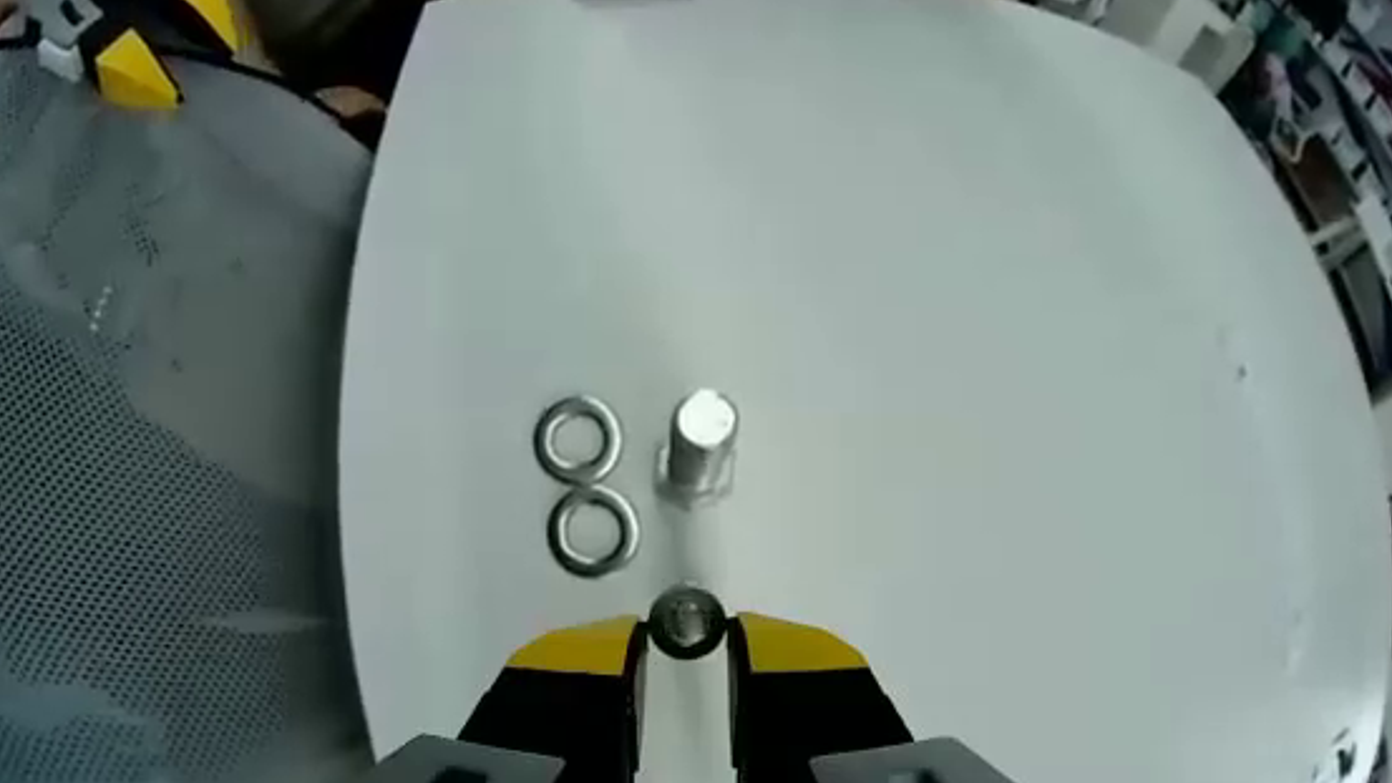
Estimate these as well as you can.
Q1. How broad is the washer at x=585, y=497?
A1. 3.6 cm.

